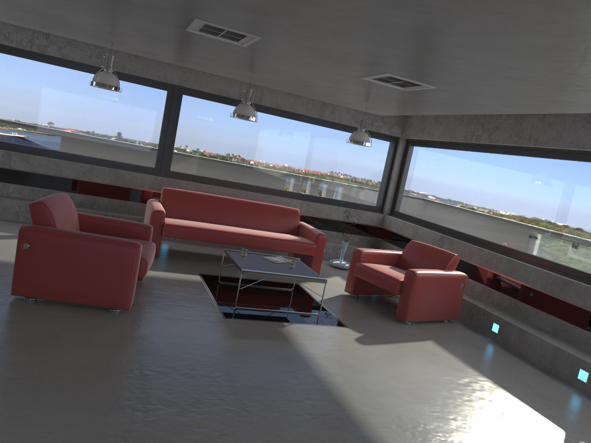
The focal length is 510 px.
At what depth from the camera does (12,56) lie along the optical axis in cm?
746

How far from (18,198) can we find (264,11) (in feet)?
19.0

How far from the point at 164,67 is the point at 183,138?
116cm

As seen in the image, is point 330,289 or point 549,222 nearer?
point 549,222

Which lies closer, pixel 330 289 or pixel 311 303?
pixel 311 303

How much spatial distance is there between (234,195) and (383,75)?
14.5 ft

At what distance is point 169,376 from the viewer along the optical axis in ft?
12.1

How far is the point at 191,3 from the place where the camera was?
3653 mm

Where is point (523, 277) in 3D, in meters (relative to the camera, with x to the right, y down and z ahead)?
(2.90, 0.71, 6.50)

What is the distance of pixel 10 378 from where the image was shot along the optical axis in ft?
10.7

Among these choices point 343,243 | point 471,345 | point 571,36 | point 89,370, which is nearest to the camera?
point 571,36

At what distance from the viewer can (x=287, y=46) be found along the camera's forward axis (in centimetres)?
445

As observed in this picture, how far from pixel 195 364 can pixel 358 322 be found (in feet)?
8.05

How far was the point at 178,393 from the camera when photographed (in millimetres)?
3478

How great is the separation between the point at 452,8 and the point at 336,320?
387 cm

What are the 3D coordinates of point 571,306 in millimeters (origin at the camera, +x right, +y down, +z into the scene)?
(3130, 967, 5813)

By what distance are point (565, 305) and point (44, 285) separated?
5.51 metres

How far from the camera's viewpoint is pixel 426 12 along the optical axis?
282 cm

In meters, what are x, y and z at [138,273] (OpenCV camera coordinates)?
(-1.48, 0.49, 4.85)

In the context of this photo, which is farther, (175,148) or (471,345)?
(175,148)

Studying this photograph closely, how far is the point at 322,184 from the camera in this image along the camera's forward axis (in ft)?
31.1

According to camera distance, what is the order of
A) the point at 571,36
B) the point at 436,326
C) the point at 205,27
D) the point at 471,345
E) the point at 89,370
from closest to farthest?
the point at 571,36, the point at 89,370, the point at 205,27, the point at 471,345, the point at 436,326

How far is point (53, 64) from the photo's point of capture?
7.63m
